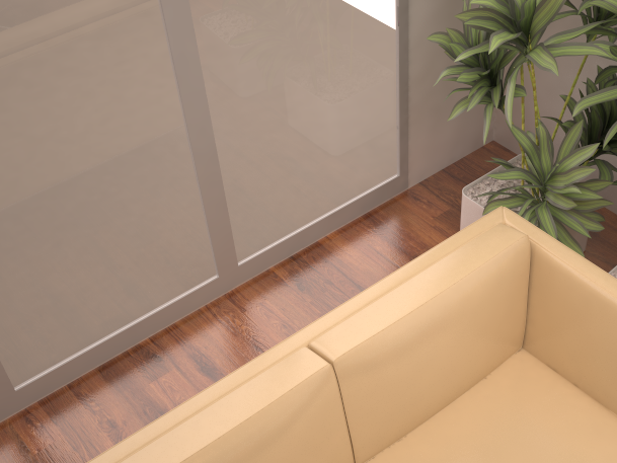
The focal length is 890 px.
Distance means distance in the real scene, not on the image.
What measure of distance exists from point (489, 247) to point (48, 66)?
1.47 m

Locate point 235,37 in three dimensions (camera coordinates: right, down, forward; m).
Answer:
(-0.25, -0.68, 3.25)

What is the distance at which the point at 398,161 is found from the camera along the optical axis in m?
4.18

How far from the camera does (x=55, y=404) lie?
3505mm

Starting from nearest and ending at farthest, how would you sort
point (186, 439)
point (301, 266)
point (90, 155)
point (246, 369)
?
point (186, 439), point (246, 369), point (90, 155), point (301, 266)

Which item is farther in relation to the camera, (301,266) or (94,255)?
(301,266)

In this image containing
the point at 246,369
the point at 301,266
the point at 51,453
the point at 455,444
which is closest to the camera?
the point at 246,369

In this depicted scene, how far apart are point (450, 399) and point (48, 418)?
1.59m

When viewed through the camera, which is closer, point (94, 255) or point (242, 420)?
point (242, 420)

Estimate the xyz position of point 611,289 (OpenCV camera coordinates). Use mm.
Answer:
(916, 173, 2648)

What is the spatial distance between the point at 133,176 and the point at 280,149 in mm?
657

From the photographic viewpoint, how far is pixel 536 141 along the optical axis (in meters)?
3.49

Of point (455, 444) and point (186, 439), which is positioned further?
point (455, 444)

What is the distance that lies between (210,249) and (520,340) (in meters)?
1.36

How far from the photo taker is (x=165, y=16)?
303 cm

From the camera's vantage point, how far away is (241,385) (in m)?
2.46

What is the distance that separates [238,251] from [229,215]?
0.21 meters

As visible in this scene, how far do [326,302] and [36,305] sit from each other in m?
1.18

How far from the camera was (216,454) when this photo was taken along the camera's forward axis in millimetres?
2299

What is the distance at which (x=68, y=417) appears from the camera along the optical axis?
345 cm

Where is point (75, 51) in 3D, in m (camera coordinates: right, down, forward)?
(-0.72, -0.55, 2.90)

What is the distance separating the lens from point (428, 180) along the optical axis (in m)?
4.38

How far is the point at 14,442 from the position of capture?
11.1 ft
